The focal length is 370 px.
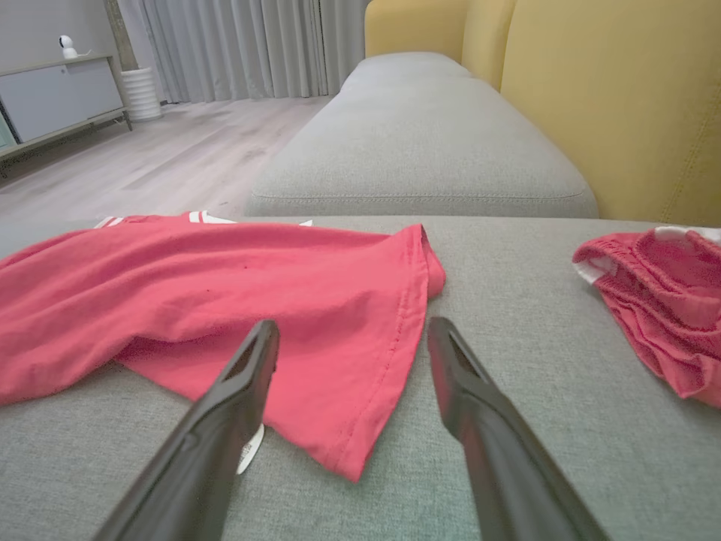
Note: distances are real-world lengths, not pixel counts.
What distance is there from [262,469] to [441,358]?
0.378ft

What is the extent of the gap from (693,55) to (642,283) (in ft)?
1.286

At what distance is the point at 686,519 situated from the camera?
139mm

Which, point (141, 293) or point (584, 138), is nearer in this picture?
point (141, 293)

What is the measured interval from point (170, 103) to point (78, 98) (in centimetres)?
152.8

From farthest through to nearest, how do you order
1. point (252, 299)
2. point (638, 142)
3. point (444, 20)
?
point (444, 20) > point (638, 142) > point (252, 299)

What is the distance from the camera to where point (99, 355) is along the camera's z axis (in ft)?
0.647

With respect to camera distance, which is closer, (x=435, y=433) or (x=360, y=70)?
(x=435, y=433)

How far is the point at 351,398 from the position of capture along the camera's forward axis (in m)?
0.180

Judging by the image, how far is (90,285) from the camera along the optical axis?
0.792 feet

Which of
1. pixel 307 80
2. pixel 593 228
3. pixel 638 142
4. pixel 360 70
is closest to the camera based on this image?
pixel 593 228

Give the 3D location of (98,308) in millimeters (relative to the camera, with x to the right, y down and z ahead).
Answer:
(-163, 23, 221)

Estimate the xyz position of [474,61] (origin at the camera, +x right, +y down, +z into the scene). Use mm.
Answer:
(543, -996, 1855)

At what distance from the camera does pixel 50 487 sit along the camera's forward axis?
0.507 feet

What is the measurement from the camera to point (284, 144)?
214.8 cm

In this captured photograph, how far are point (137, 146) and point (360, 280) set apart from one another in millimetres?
2623

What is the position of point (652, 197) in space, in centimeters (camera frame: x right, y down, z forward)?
(38.9, -9.7, 50.5)

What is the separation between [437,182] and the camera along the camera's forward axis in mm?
553

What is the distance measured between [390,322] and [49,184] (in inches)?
90.52

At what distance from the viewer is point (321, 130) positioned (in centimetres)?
78.8

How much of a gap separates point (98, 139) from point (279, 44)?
5.636ft

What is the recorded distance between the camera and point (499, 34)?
140.5 centimetres

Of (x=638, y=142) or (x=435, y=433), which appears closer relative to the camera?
(x=435, y=433)
